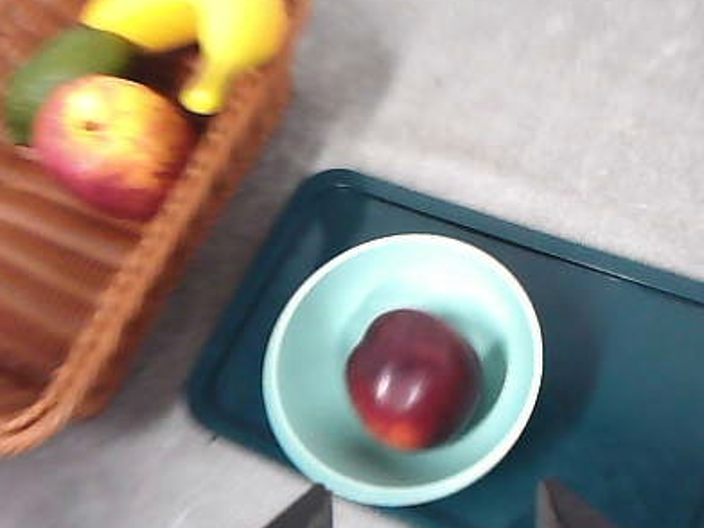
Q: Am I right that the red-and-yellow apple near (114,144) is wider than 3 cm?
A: yep
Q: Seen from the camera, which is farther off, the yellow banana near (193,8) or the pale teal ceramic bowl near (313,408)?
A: the yellow banana
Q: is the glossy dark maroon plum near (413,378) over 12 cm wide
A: nope
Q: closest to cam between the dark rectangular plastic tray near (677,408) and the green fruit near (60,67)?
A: the dark rectangular plastic tray
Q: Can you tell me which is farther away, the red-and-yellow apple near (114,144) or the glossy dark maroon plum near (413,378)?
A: the red-and-yellow apple
